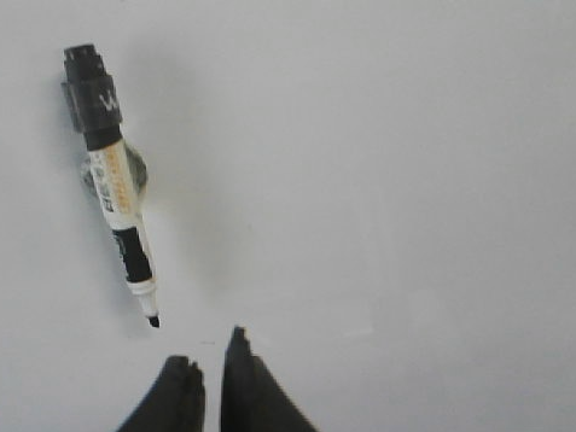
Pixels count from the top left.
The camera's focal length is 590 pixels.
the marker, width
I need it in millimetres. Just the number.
18
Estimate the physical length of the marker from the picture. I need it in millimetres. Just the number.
139
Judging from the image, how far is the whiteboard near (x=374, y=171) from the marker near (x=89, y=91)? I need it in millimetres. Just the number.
150
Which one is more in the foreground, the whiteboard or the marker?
marker
